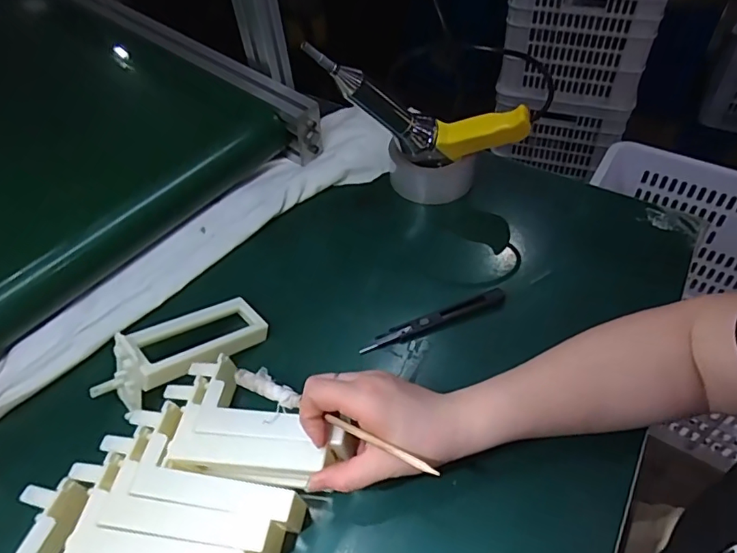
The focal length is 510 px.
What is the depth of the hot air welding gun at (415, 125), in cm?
56.5
